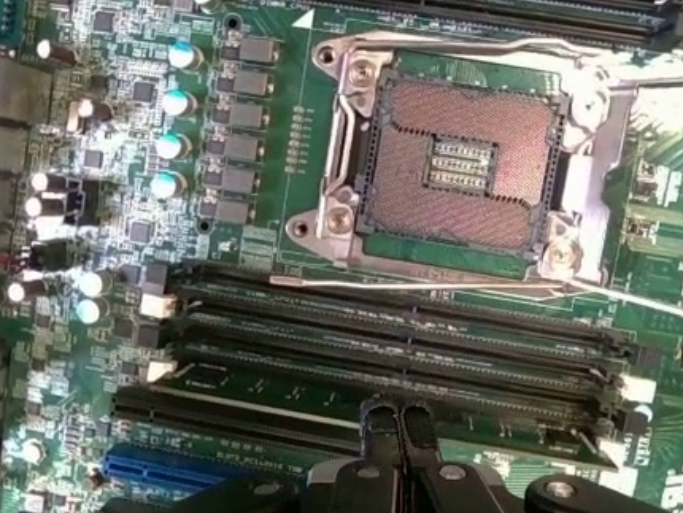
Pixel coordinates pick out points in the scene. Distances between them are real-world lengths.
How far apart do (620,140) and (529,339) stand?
2.60 inches

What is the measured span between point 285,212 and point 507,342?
0.083 m

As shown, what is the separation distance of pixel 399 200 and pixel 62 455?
0.147 metres

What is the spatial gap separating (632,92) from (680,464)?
11.9 centimetres

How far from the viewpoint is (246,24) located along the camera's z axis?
19.9cm

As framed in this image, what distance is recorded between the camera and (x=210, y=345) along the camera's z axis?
0.204 metres

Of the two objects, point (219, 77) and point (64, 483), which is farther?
point (64, 483)

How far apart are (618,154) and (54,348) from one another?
7.61 inches

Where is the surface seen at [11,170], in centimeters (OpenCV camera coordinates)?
(-10.8, -2.8, 20.6)

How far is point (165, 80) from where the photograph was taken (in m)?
0.203

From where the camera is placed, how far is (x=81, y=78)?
0.206m

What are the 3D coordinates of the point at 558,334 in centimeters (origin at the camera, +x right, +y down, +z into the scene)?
(6.8, 2.4, 19.5)

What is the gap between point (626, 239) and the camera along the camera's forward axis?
19.4cm

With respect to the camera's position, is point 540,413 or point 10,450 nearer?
point 540,413

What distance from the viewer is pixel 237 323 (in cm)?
20.6

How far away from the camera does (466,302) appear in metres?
0.200

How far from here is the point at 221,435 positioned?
205 mm

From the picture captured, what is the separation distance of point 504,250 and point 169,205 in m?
0.110

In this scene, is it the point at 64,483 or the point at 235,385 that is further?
the point at 64,483

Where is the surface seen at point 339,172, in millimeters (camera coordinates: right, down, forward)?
(-1, -27, 199)

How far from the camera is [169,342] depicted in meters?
0.199
